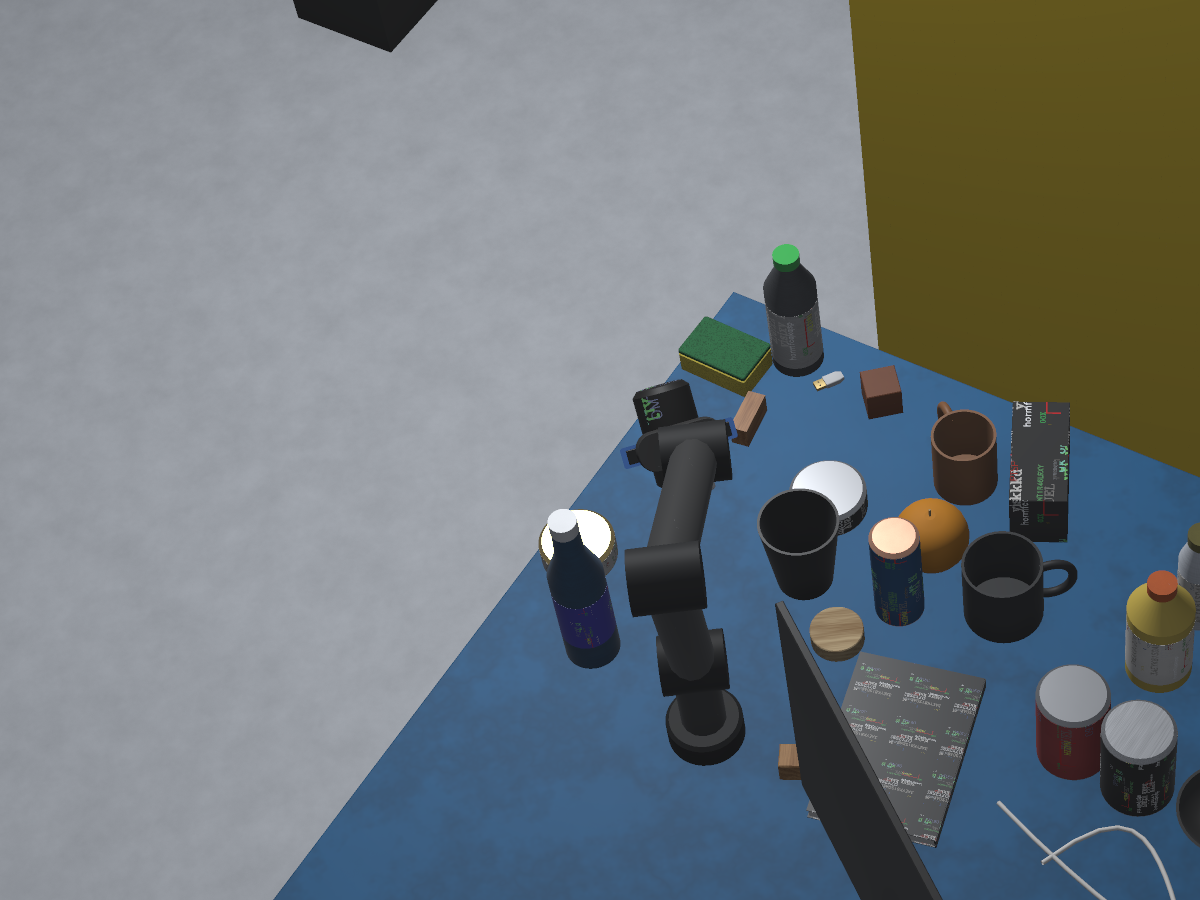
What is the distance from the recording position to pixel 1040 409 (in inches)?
116.36

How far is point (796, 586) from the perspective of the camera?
2.912 metres

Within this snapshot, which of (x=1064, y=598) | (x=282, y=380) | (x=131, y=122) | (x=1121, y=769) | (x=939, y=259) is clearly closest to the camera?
(x=1121, y=769)

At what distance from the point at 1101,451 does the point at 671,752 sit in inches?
23.43

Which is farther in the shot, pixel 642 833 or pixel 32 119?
pixel 32 119

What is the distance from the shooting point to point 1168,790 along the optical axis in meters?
2.704

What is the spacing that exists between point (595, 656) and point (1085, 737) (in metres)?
0.533

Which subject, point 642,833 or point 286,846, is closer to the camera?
point 642,833

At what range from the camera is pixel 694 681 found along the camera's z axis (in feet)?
8.917

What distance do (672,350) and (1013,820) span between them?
1438mm

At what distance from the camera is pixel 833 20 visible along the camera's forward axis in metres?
4.419

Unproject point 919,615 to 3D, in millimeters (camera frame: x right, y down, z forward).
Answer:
(340, 176, 2896)

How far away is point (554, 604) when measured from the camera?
9.359ft

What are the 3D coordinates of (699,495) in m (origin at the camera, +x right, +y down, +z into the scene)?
(0.094, 0.043, 2.580)

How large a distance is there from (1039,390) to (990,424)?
660mm

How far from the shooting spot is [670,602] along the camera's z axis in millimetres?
2424

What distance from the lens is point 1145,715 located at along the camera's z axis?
2.669 metres

